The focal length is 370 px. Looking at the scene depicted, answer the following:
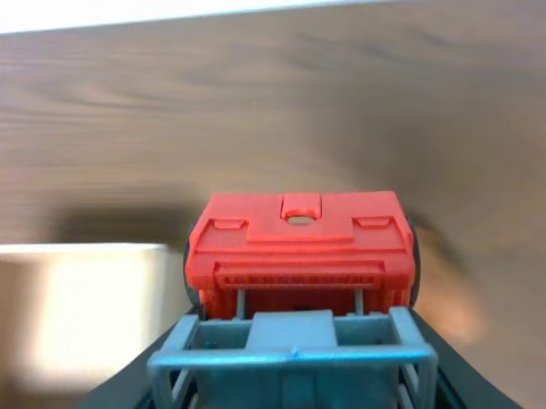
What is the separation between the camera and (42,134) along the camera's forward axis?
49.3 centimetres

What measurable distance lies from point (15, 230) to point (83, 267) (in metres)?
0.105

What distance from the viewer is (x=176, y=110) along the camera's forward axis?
475 mm

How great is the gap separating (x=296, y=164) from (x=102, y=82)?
0.931 ft

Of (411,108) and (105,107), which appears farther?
(105,107)

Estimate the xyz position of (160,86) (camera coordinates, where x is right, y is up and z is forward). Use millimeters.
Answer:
(-144, 152, 488)

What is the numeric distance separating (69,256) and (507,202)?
49.9 centimetres

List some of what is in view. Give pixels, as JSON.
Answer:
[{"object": "red truck", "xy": [298, 256]}]

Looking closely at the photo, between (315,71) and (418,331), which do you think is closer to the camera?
(418,331)

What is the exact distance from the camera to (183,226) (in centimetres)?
43.4

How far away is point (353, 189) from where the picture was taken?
41.7 centimetres

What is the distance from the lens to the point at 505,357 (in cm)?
34.9

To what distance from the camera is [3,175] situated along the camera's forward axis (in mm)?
484

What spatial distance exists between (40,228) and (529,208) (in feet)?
1.848

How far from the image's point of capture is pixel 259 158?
443 mm

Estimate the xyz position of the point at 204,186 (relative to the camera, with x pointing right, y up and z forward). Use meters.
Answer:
(-0.080, 0.021, 0.443)

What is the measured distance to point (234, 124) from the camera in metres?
0.459

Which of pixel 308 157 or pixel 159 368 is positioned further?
pixel 308 157
